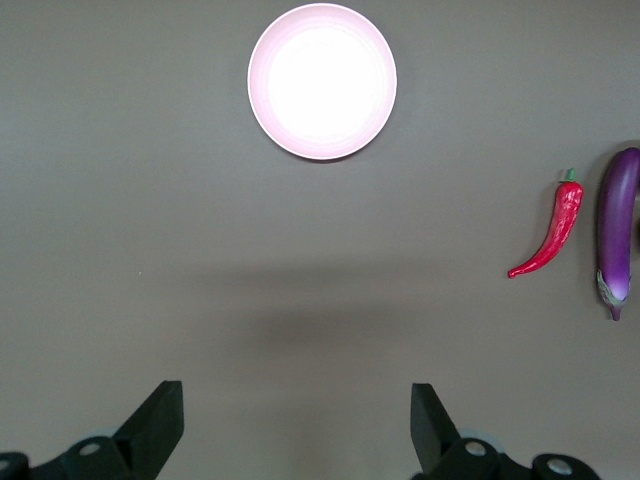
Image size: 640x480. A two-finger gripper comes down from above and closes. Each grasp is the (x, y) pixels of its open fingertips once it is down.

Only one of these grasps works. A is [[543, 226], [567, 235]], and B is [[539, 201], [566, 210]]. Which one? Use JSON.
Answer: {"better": "A", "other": "finger_hits_object"}

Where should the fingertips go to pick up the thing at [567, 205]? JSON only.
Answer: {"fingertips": [[537, 219], [574, 238]]}

